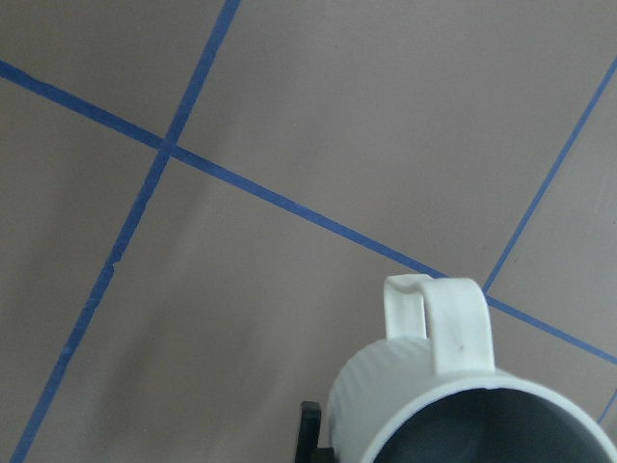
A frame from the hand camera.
Input: Tell me which of pixel x=101, y=65 and pixel x=207, y=391 sits nearer to the lens.
Output: Pixel x=101, y=65
Input: What distance is pixel x=12, y=128 from the camera at? A rough figure will do.
Output: Approx. 30 centimetres
Input: Which has more distance from the camera: pixel x=300, y=303 or pixel x=454, y=358?
Output: Pixel x=300, y=303
